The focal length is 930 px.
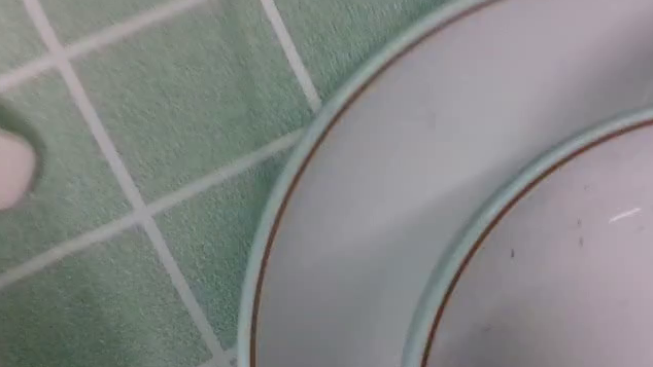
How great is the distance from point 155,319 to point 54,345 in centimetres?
2.3

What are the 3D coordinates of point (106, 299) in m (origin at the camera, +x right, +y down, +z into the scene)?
(-0.050, 0.027, 0.214)

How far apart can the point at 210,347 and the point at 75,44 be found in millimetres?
75

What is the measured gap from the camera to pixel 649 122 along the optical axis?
0.187 m

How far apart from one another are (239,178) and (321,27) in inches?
1.59

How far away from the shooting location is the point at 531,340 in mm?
219

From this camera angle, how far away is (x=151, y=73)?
8.38 inches

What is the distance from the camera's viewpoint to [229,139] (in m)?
0.218

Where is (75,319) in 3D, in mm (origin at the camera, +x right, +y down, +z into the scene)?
(-57, 31, 213)

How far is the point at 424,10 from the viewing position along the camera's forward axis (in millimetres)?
225

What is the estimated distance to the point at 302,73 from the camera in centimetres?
22.1

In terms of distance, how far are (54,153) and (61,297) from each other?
32 mm

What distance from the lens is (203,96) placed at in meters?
0.216

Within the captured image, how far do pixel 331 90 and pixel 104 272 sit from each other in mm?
67

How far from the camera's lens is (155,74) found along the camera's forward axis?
0.699 ft

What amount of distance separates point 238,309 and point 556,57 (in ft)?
0.313

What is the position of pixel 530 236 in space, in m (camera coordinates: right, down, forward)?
(0.048, 0.013, 0.216)

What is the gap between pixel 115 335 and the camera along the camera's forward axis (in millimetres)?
215
